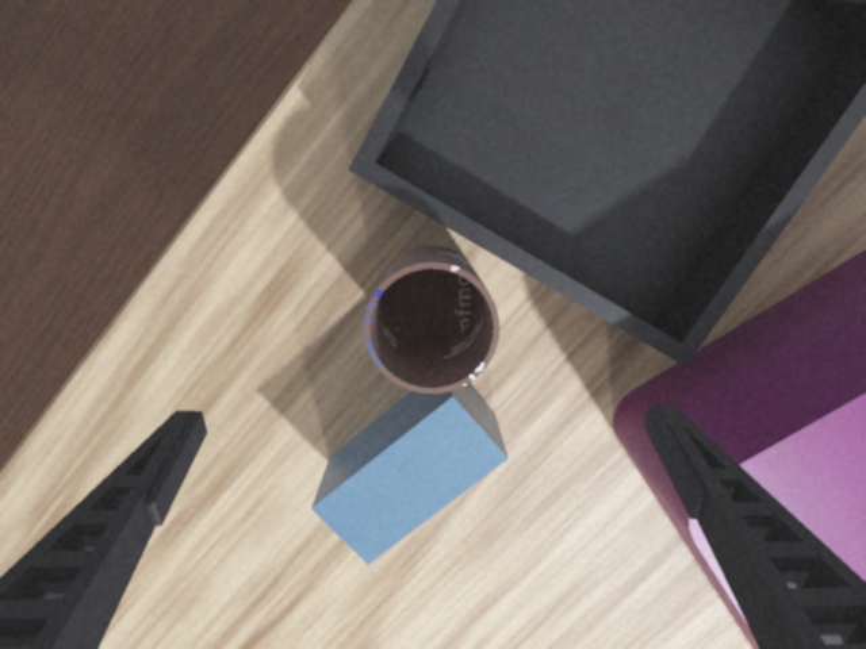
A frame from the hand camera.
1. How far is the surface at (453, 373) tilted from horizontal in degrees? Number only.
90
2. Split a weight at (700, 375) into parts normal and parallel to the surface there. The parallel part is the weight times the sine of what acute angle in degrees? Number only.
90
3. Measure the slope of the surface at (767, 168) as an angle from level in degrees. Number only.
90
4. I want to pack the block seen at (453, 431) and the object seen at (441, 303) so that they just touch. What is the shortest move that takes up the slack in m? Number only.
0.008
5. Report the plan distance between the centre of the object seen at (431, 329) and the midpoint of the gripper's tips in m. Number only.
0.009
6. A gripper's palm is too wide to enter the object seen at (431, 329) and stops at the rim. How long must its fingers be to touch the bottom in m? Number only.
0.056
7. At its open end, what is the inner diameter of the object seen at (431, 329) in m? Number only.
0.040
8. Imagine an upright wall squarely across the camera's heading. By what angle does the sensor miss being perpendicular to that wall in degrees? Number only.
14
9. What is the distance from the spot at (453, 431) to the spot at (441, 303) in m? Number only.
0.057
